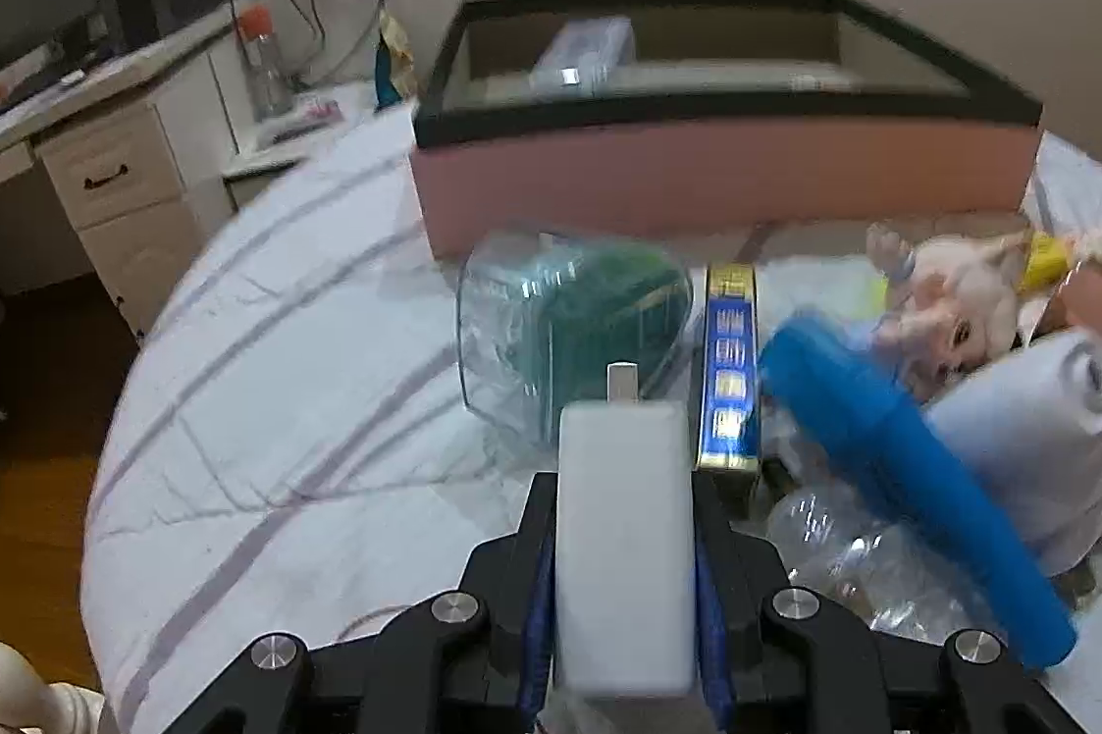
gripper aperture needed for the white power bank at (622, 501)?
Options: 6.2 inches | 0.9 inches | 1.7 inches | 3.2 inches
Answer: 0.9 inches
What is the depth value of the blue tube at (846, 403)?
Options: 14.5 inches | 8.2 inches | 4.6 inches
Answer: 4.6 inches
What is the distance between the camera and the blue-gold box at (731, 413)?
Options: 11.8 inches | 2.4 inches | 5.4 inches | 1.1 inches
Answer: 5.4 inches
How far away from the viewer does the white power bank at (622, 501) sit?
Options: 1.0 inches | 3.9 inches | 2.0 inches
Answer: 3.9 inches
